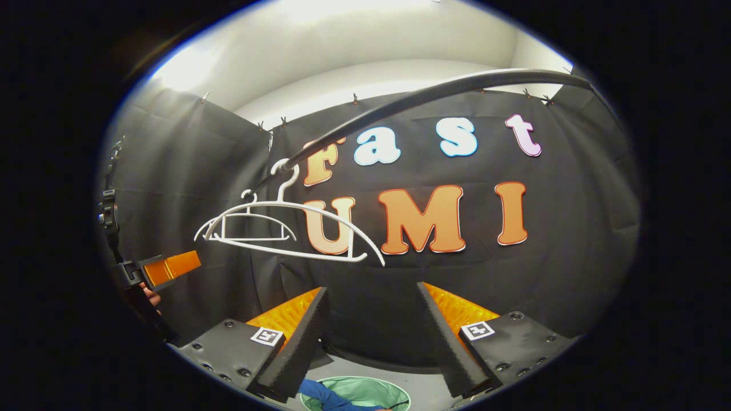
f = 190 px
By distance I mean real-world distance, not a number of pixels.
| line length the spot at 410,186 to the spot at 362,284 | 54.3 cm. |
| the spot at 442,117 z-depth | 76.8 cm. |
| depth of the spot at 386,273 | 74.3 cm. |
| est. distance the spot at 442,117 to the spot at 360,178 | 56.3 cm. |
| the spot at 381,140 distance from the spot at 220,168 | 89.0 cm. |
